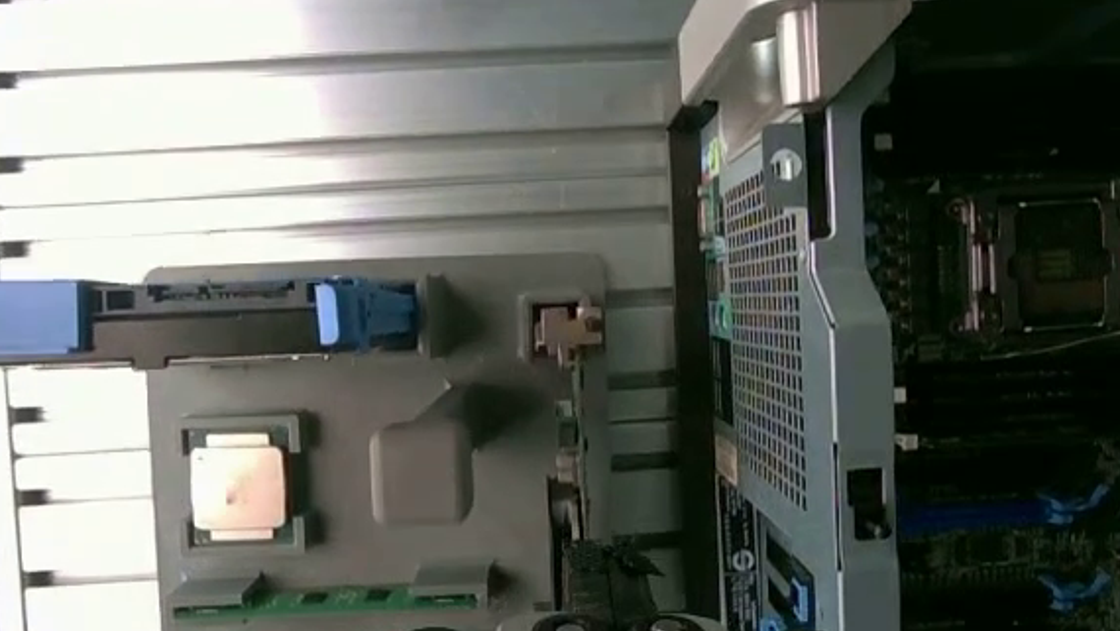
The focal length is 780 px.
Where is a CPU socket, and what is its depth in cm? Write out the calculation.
Location: (1054, 252)
Endpoints: (1046, 185), (1053, 337)
Span in pixels = √((1053 − 1046)² + (337 − 185)²) = 152 px
Real span ≈ 7.1 cm
Distance = focal length × real span ÷ span in pixels = 780 × 7.1 ÷ 152 = 36.4 cm
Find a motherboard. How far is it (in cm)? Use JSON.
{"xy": [1032, 199], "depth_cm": 36.0}
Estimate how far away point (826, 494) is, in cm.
21.9
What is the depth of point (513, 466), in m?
0.37
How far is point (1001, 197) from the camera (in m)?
0.36
